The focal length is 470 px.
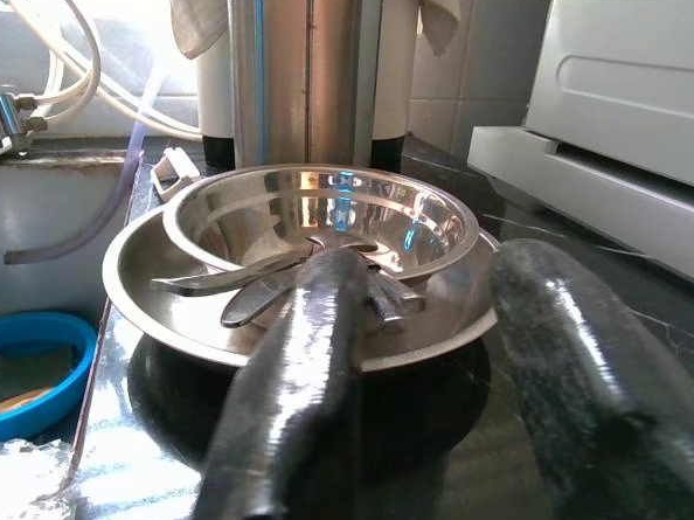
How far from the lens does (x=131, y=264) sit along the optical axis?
8.03 inches

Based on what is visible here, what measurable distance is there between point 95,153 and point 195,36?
0.18 metres

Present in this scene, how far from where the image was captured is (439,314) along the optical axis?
0.641 ft

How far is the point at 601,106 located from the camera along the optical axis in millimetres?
393

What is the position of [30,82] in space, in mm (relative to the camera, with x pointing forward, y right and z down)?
(451, -310, -174)

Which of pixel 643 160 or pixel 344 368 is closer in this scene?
pixel 344 368

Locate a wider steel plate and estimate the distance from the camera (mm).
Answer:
(130, 283), 193 mm

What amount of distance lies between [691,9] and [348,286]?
397 millimetres

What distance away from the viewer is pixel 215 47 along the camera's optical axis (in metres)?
0.37

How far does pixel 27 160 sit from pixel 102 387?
0.37 metres

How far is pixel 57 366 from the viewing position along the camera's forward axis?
0.48 meters

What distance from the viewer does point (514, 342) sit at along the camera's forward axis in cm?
7.7

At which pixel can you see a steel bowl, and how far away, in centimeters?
[235, 216], 23.7 centimeters

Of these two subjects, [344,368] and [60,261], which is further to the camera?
[60,261]

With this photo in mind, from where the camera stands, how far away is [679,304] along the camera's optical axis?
290 millimetres

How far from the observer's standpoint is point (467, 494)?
15.6cm

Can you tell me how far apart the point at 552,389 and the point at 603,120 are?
405 mm

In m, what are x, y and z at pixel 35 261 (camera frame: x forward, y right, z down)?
(0.487, -0.329, 0.001)

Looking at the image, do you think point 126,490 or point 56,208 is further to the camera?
point 56,208
